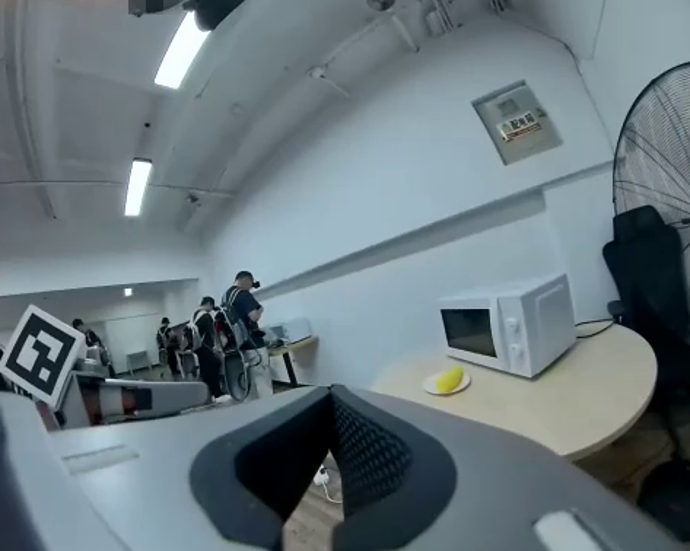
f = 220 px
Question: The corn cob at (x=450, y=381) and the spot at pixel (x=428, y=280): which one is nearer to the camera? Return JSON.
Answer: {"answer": "corn cob at (x=450, y=381)"}

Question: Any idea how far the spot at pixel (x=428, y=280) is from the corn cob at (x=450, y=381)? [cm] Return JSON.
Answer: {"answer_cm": 122.1}

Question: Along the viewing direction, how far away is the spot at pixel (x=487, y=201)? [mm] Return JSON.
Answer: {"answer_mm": 1310}

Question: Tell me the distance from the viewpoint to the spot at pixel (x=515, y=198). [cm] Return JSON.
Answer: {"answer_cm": 130.7}

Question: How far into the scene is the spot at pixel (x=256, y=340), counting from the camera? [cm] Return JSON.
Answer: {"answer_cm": 190.4}

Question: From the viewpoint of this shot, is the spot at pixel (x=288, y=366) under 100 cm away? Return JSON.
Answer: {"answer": false}

